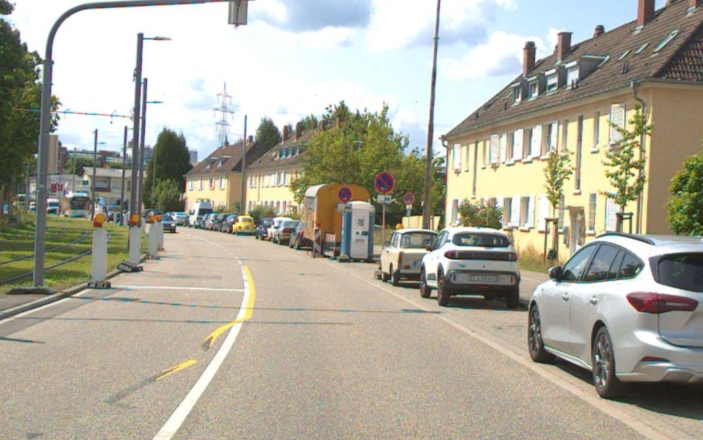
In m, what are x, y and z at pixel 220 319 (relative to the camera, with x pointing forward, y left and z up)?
(17.25, 2.00, -1.45)

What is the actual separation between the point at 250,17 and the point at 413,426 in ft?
49.1

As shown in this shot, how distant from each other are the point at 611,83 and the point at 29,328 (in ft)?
97.4

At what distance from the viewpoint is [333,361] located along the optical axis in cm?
1253

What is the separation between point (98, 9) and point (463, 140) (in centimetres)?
4177

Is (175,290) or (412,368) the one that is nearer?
(412,368)

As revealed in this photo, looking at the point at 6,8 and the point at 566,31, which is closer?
the point at 6,8

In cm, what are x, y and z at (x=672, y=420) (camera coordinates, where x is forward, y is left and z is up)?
(907, -258, -154)

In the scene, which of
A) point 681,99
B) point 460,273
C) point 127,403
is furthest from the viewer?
point 681,99

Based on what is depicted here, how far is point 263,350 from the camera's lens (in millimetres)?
13536

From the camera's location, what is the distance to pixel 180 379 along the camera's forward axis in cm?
1090

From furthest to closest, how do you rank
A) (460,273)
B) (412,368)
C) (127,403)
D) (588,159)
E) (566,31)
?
(566,31)
(588,159)
(460,273)
(412,368)
(127,403)

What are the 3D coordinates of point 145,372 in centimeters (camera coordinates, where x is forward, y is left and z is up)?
(1138, 209, -147)

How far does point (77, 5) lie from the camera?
71.0 feet

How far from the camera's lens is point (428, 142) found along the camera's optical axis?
4817 centimetres

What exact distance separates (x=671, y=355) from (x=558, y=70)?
135 feet

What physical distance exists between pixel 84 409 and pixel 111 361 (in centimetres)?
302

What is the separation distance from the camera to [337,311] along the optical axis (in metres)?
19.3

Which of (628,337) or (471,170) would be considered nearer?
(628,337)

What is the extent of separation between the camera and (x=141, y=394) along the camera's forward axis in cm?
1002

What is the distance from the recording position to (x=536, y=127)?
48.8 metres

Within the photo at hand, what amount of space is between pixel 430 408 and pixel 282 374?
8.00 feet

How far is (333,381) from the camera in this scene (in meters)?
11.0
